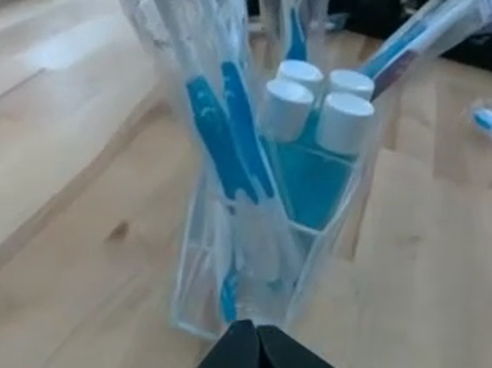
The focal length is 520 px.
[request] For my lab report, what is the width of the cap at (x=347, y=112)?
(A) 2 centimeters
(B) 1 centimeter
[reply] (A) 2 centimeters
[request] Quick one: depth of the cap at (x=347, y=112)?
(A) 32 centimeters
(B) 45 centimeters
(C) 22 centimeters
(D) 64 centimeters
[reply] (C) 22 centimeters
